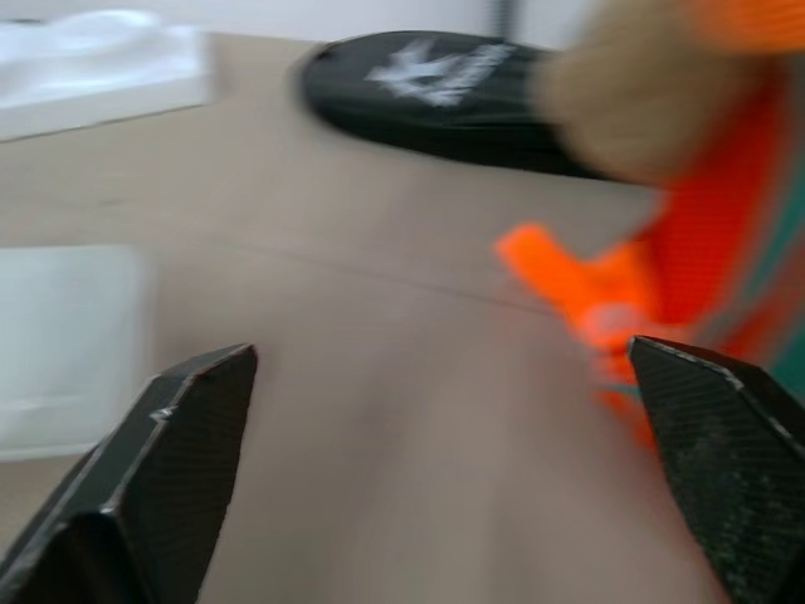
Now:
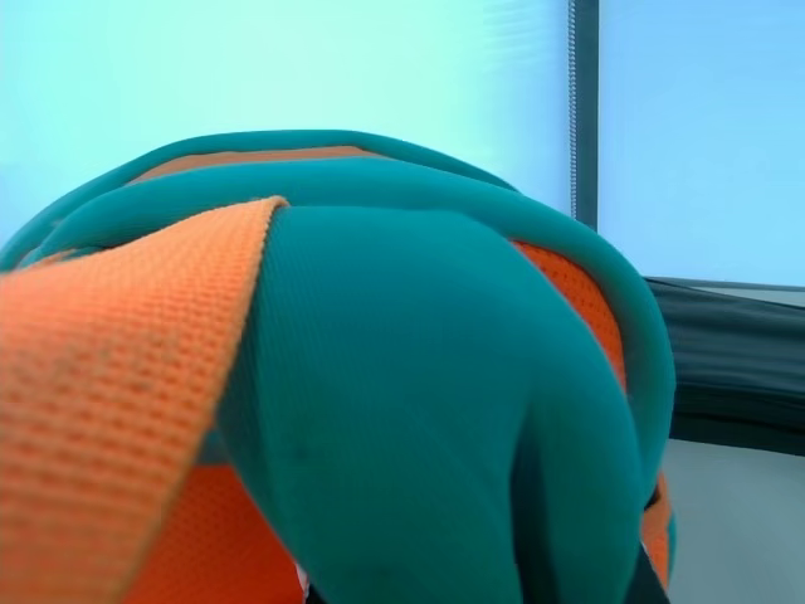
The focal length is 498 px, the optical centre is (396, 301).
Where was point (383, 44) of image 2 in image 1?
out of view
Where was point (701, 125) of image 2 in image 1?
out of view
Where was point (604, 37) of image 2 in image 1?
out of view
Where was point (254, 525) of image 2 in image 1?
out of view
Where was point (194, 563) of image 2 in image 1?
out of view
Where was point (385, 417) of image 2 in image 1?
out of view
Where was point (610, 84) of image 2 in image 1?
out of view
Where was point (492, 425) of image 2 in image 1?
out of view
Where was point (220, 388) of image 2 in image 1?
out of view
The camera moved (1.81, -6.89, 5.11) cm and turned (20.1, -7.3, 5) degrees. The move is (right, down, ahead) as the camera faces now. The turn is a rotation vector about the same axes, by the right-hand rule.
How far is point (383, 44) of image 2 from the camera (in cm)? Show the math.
In image 1: out of view, so can't triangulate
Depth ~ 72.3 cm
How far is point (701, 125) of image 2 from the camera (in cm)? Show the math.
In image 1: out of view, so can't triangulate
Depth ~ 65.3 cm
